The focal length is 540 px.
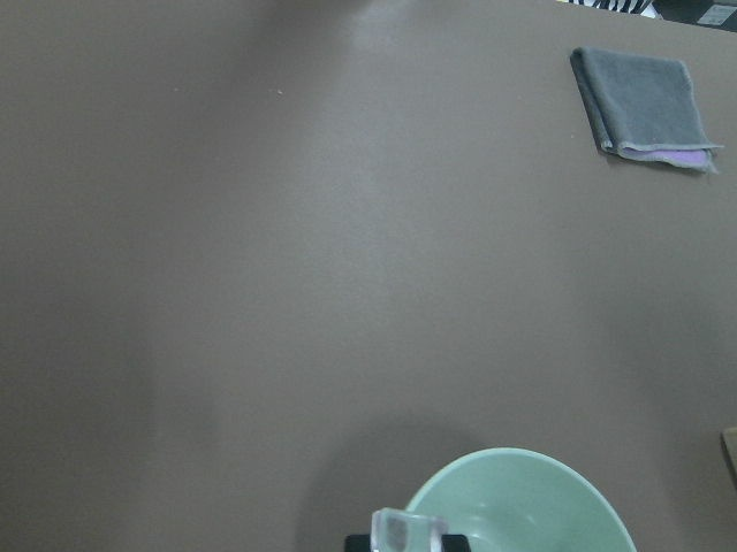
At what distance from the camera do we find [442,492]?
0.26 metres

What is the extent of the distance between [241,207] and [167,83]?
4.28 inches

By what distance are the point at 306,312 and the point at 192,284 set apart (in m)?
0.07

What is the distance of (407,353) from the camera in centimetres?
33.4

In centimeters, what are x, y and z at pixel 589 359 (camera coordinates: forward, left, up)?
(37.1, -15.2, -5.6)

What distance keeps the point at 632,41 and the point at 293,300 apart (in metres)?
0.47

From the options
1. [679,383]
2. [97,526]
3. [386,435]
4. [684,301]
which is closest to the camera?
[97,526]

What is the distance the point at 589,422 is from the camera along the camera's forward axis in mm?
350

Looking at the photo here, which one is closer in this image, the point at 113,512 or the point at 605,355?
the point at 113,512

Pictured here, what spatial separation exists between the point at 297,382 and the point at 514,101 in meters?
0.31

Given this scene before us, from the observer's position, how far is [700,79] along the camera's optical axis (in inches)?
21.86

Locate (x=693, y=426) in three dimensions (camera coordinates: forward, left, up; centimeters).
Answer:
(37.1, -22.6, -10.2)

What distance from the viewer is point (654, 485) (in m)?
0.34

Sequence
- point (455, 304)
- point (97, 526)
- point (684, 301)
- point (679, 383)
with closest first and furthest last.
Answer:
point (97, 526) → point (455, 304) → point (679, 383) → point (684, 301)

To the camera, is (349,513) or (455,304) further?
(455,304)

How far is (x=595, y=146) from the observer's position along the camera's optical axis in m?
0.47

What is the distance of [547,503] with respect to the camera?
27.8 cm

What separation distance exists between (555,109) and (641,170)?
0.09 meters

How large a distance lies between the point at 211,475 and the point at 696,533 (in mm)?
301

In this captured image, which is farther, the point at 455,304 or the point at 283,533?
the point at 455,304

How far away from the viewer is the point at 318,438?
0.30m

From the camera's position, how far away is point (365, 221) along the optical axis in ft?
1.21

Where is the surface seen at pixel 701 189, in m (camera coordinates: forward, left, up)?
(0.481, -0.300, 0.081)
